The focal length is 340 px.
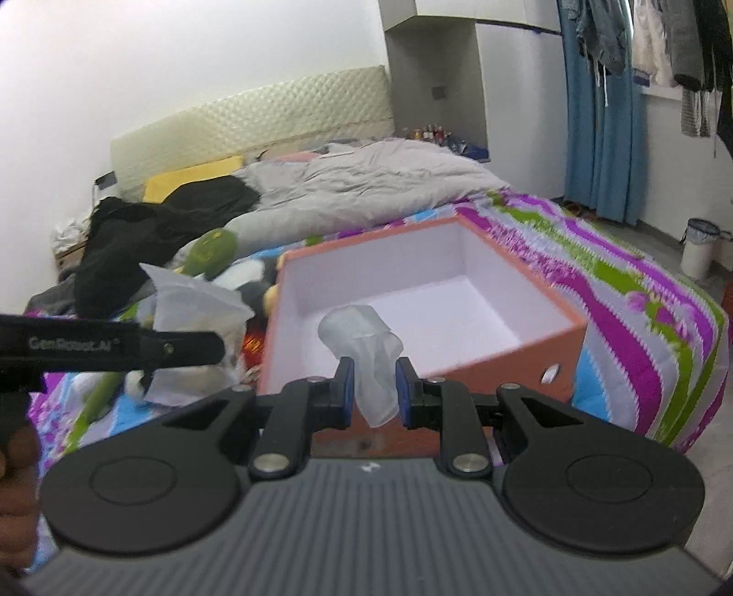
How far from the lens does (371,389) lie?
141 millimetres

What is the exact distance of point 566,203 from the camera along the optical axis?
2209 millimetres

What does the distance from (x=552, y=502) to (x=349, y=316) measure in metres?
0.13

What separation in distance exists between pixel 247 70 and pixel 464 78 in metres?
1.34

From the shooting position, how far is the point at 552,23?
1508mm

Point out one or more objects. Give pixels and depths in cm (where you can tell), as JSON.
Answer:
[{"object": "small bin", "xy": [699, 248]}, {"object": "striped bedspread", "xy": [642, 321], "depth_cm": 40.4}, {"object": "small translucent plastic bag", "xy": [367, 349], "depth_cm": 14.7}]

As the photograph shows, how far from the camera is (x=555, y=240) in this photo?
66.3cm

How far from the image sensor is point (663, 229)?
159.1cm

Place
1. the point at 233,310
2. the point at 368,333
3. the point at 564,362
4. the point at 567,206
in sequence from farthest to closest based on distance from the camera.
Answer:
1. the point at 567,206
2. the point at 564,362
3. the point at 233,310
4. the point at 368,333

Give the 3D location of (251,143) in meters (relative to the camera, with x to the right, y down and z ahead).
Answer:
(-0.731, -0.849, 1.837)

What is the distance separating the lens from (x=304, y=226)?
795mm

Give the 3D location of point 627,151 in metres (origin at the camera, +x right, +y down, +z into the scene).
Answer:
(1.592, -0.826, 1.563)

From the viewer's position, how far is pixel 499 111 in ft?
5.73

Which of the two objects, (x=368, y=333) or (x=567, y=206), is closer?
(x=368, y=333)

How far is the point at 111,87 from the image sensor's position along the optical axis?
1410mm

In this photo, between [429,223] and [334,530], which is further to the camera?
[429,223]

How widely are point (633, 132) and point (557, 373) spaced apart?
6.910 feet

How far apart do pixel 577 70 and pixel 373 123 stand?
1.48 meters
